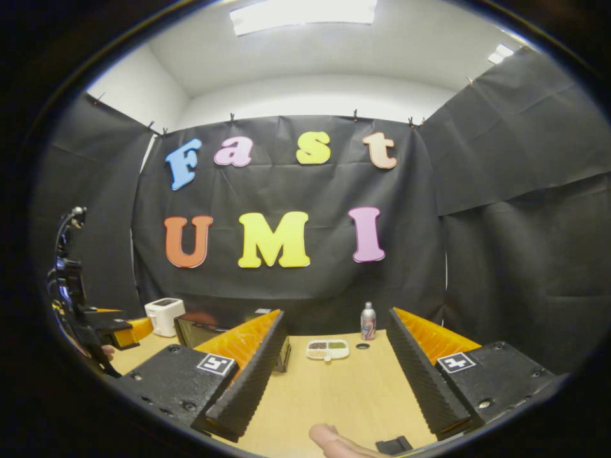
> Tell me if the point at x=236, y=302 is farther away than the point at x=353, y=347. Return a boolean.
True
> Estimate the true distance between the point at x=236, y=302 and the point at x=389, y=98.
184.6 cm.
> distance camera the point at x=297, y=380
46.2 cm.
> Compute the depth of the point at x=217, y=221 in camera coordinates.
101.0 cm.
